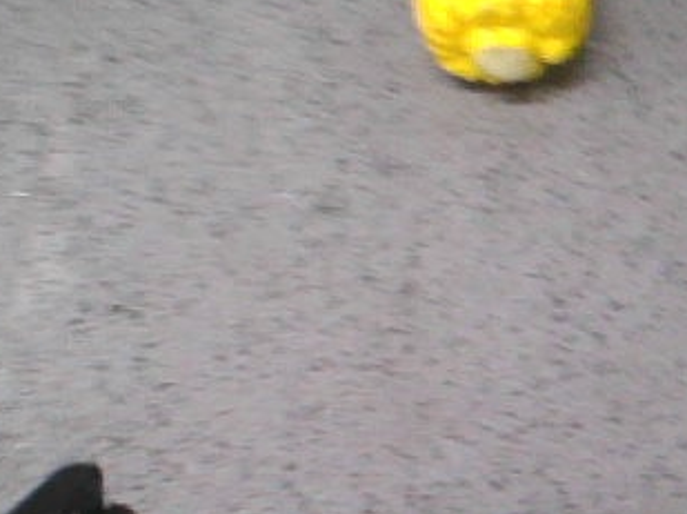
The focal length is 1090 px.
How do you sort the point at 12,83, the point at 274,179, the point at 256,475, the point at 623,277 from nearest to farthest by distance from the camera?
the point at 256,475 → the point at 623,277 → the point at 274,179 → the point at 12,83

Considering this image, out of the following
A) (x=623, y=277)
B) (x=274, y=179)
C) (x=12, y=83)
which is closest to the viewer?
(x=623, y=277)

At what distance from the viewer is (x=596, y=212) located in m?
0.31

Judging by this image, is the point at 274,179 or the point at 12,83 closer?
the point at 274,179

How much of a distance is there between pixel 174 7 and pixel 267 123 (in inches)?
2.20

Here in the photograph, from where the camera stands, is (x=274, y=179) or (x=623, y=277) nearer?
(x=623, y=277)

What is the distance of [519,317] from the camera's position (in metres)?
0.30

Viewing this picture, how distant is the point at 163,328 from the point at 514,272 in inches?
3.85

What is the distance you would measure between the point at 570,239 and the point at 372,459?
85 mm

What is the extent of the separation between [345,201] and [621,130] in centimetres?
8.6

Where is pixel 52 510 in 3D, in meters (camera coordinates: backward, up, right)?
(-0.101, -0.023, -0.026)

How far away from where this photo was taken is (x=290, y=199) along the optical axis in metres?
0.32

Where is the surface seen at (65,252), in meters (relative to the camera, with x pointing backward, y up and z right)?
(-0.313, 0.001, -0.078)

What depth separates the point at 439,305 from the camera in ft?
0.98

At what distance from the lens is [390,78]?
33.8 centimetres

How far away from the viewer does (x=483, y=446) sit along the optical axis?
0.28 meters

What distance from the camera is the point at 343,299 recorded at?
0.992 ft

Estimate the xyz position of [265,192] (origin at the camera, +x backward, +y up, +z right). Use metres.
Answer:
(-0.320, 0.019, -0.023)

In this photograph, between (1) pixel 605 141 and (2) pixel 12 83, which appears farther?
(2) pixel 12 83

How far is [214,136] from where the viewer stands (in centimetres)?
33.0

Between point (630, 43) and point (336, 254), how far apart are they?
0.12m

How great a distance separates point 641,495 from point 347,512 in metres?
0.07

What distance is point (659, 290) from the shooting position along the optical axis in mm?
298
